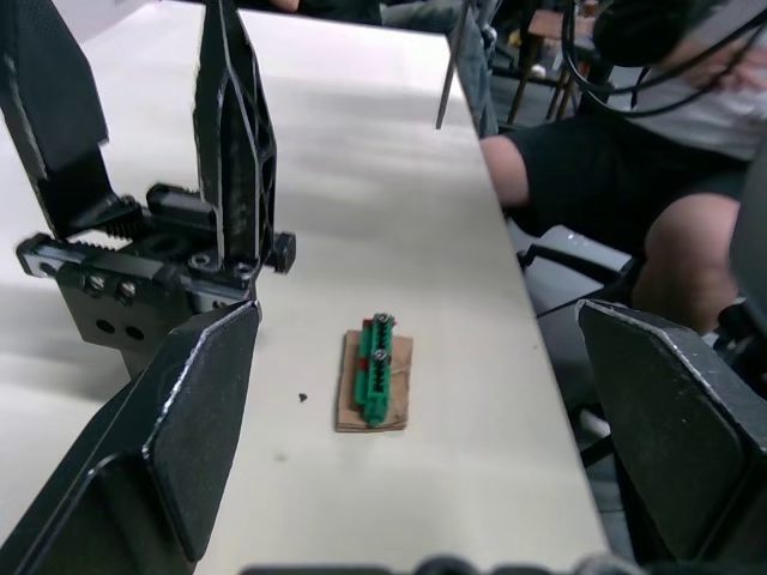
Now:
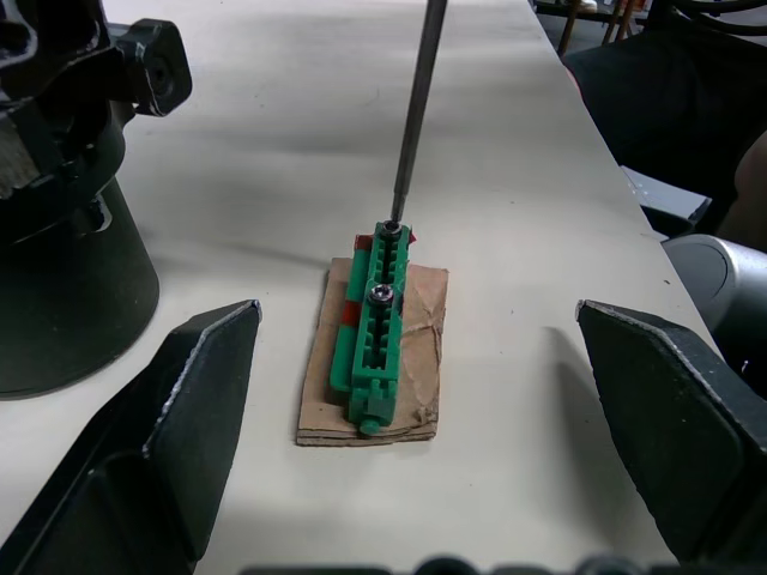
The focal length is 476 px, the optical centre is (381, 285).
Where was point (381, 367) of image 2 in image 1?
[381, 392]
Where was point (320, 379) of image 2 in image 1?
[348, 398]
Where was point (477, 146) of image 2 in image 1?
[432, 253]
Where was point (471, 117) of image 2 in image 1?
[429, 230]
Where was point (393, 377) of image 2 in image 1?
[387, 397]
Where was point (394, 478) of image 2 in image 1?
[386, 447]
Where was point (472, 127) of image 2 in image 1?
[430, 237]
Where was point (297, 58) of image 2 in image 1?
[309, 173]
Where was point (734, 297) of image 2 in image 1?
hidden
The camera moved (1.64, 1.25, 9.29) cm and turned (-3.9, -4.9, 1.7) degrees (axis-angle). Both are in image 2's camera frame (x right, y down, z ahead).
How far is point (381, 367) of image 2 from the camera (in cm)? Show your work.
Match in image 1: (381, 392)
Lens distortion: small
With the camera's turn undone = (381, 392) rotated by (3.9, 4.9, -1.7) degrees = (424, 358)
Parallax in x = 424 − 381 = 43 px
Pixels from centre = 424 − 381 = 43 px
Depth = (focal length × move right − pixels from centre × move ahead) ÷ parallax = (476 × 1.64 − 43 × 9.29) ÷ 43 = (780.64 − 399.47) ÷ 43 = 381.17 ÷ 43 = 8.9 cm
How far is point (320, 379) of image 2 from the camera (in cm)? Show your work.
Match in image 1: (348, 398)
Lens distortion: small
With the camera's turn undone = (348, 398) rotated by (3.9, 4.9, -1.7) degrees = (392, 364)
Parallax in x = 392 − 320 = 72 px
Pixels from centre = 392 − 381 = 11 px
Depth = (focal length × move right − pixels from centre × move ahead) ÷ parallax = (476 × 1.64 − 11 × 9.29) ÷ 72 = (780.64 − 102.19) ÷ 72 = 678.45 ÷ 72 = 9.4 cm
